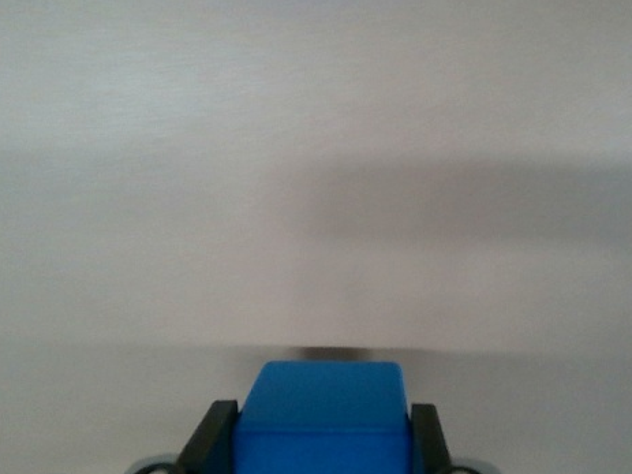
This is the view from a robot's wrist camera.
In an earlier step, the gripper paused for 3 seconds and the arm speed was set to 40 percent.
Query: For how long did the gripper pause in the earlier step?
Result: The gripper paused for 3 seconds.
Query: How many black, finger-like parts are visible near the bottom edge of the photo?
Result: Two
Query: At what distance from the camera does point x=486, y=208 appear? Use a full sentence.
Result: Point x=486, y=208 sits 19.6 cm from the camera.
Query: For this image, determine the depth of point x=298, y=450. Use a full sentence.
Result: The depth of point x=298, y=450 is 14.9 cm.
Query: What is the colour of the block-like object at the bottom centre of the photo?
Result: Blue
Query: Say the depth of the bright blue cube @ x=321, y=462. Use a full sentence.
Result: From the viewpoint of this photo, the bright blue cube @ x=321, y=462 is 14.9 cm away.
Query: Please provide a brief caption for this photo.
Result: Block-like object before a plain, pale surface
